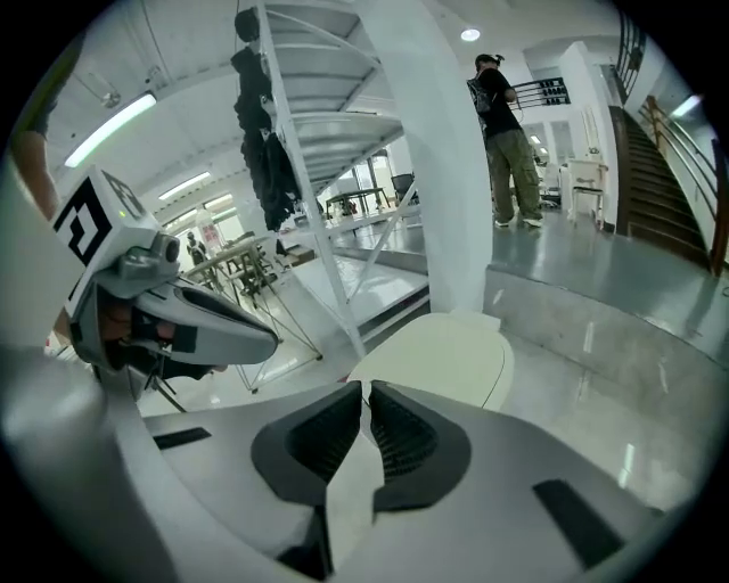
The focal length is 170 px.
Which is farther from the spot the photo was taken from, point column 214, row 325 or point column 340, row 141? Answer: Point column 340, row 141.
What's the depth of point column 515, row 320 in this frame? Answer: ~63.4 cm.
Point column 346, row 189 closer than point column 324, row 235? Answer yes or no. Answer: No.
